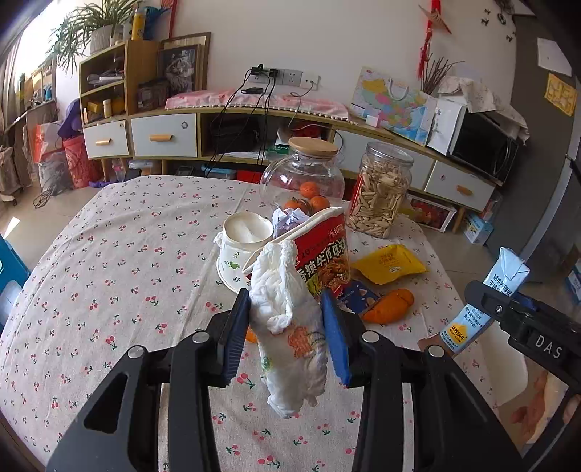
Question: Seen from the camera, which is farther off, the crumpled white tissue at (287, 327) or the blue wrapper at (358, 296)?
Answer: blue wrapper

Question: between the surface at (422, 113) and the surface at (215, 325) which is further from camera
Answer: surface at (422, 113)

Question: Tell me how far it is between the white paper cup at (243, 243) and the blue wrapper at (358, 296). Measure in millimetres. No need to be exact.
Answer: 150

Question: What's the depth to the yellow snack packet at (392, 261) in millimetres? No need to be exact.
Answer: 321

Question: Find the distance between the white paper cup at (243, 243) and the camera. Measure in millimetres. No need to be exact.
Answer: 209

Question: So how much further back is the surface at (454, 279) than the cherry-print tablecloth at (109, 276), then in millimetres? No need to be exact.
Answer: 534

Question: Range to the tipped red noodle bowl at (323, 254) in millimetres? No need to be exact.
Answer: 214

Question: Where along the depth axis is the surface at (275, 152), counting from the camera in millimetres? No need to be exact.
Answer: 858

